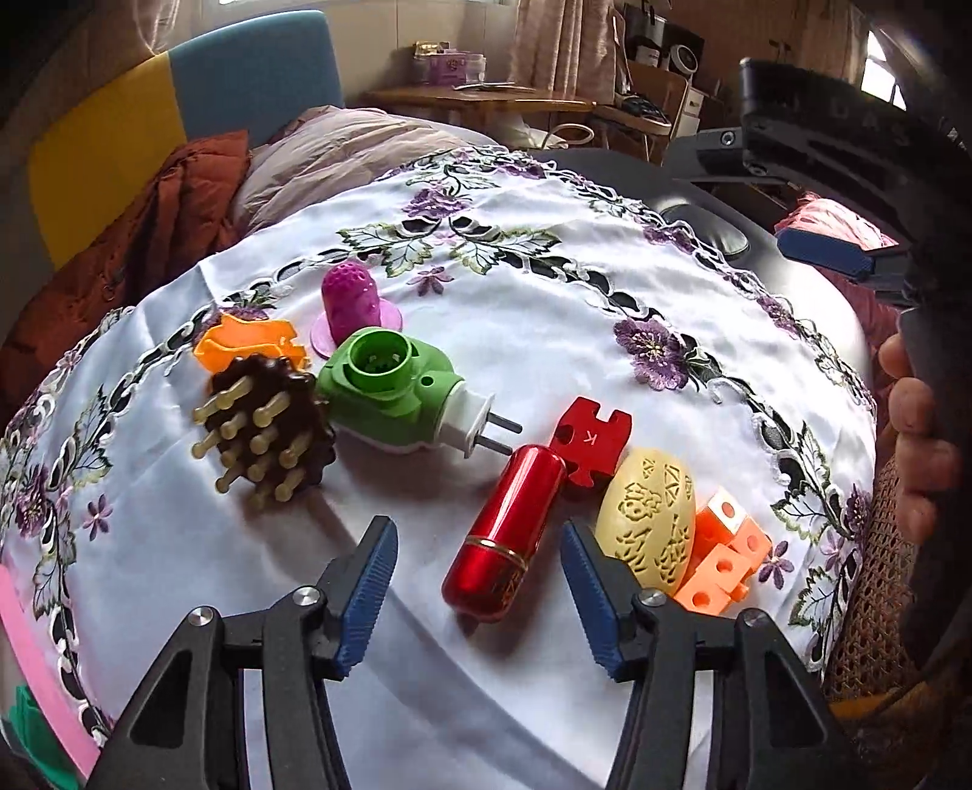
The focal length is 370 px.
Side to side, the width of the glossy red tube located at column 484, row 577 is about 2.4 cm.
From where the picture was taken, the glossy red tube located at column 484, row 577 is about 11.7 cm away.
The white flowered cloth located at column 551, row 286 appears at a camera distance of 24.0 cm.
